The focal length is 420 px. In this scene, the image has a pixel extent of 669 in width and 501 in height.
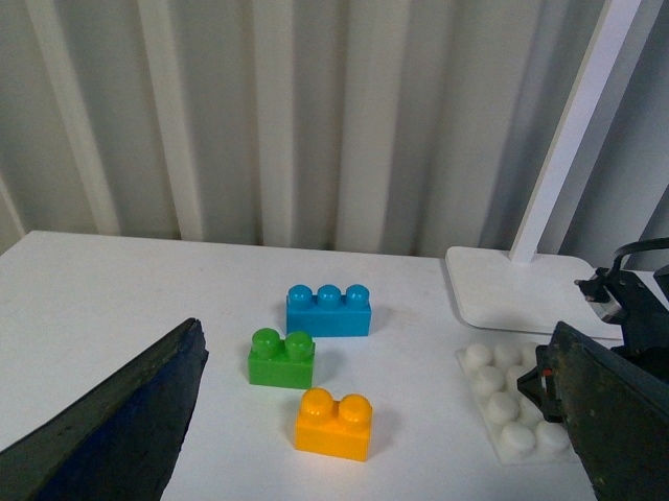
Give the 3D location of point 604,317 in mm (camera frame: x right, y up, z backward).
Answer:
(214, -48, -326)

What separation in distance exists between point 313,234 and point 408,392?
1.169 feet

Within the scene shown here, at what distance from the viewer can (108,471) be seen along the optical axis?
0.214ft

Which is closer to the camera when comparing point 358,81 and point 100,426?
point 100,426

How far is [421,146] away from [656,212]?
0.40 meters

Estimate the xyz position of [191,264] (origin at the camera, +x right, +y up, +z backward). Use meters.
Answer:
(-0.206, -0.012, -0.608)

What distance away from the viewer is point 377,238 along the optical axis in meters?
0.68

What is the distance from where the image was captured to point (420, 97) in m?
0.58

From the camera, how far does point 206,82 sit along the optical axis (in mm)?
579

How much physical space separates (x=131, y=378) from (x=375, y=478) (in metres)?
0.33

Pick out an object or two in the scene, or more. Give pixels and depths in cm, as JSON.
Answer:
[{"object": "blue three-stud brick", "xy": [329, 311], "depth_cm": 47.1}, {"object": "yellow block", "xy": [336, 422], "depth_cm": 35.3}, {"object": "green brick", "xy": [280, 360], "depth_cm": 40.6}]

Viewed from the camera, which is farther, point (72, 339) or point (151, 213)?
point (151, 213)

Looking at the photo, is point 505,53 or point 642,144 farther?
point 642,144

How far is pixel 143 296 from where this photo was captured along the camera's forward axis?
54.4 centimetres

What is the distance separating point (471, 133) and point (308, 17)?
26.9cm

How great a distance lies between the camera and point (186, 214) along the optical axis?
0.68m

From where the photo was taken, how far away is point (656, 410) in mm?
69

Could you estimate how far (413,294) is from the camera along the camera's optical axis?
0.58 meters
